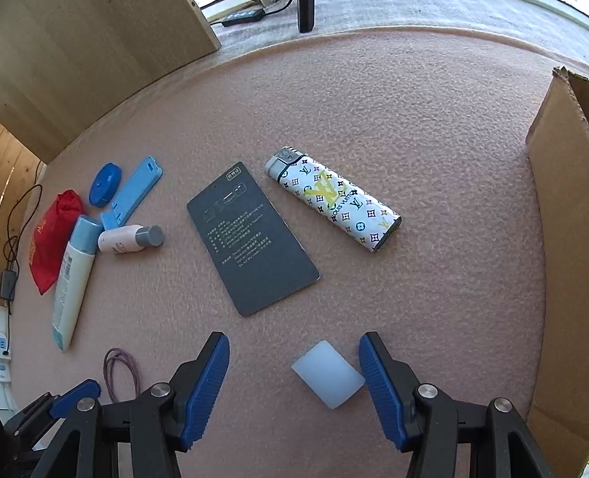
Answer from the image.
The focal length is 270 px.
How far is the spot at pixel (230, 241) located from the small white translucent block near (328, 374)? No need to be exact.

9 centimetres

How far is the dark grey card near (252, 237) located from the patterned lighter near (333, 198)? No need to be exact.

5 centimetres

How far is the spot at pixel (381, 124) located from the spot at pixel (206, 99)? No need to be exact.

17 centimetres

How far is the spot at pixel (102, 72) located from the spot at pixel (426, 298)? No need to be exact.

47 centimetres

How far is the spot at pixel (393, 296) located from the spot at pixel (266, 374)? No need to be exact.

8 centimetres

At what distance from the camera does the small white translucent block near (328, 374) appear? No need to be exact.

11 centimetres

